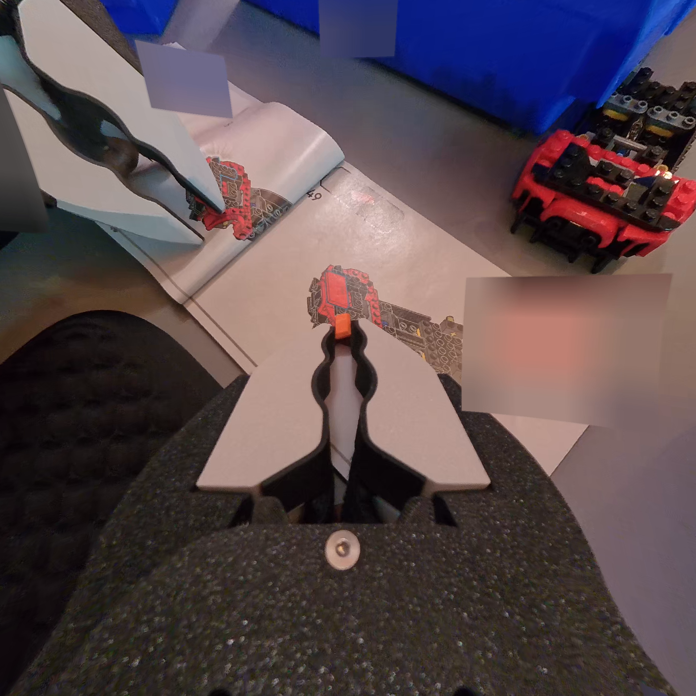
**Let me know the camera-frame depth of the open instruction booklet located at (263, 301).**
About 15.6 centimetres.

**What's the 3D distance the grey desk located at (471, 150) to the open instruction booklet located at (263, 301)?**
About 15.2 centimetres.

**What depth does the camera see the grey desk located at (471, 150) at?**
About 17.5 centimetres.

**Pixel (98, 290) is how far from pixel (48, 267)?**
About 4.0 centimetres.

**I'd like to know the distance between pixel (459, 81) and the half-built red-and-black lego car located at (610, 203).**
About 11.3 centimetres.

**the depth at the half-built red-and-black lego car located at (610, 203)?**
About 12.7 centimetres.

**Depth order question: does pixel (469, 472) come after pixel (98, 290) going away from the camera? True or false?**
False.

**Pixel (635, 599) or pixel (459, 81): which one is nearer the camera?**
Pixel (635, 599).

